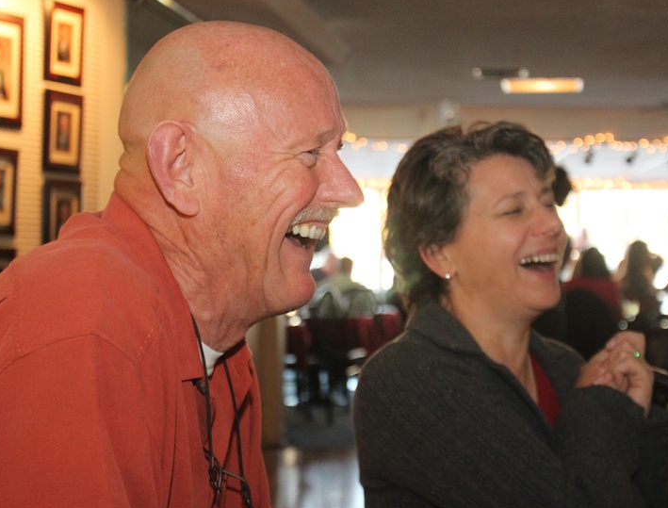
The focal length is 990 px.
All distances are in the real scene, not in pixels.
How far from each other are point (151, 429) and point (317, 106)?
46 centimetres

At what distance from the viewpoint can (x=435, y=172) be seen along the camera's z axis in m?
2.13

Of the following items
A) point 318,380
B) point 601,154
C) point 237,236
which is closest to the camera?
point 237,236

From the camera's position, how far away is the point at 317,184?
1.26m

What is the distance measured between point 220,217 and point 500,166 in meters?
1.04

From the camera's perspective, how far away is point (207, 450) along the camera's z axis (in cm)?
122

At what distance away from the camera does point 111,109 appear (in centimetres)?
485

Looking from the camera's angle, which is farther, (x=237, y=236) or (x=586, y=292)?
(x=586, y=292)

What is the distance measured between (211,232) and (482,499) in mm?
807

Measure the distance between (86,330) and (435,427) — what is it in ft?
3.26

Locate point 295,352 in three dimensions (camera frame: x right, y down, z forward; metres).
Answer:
(-0.38, 0.97, 9.69)

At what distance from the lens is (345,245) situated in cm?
1869

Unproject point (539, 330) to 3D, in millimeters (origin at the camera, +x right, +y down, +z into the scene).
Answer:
(829, 308, 4001)

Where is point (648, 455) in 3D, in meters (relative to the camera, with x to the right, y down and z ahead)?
(0.62, 0.40, 1.96)

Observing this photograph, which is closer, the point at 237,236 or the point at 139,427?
the point at 139,427

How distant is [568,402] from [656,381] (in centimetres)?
31

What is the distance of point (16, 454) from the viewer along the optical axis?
88 centimetres

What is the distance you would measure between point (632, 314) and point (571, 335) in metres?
4.30

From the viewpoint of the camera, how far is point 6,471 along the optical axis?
0.88 metres

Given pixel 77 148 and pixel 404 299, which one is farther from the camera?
pixel 77 148

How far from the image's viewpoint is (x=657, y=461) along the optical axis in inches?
77.5

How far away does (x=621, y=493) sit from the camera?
1700 mm

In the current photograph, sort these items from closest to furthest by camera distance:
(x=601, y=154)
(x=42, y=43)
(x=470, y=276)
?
(x=470, y=276), (x=42, y=43), (x=601, y=154)
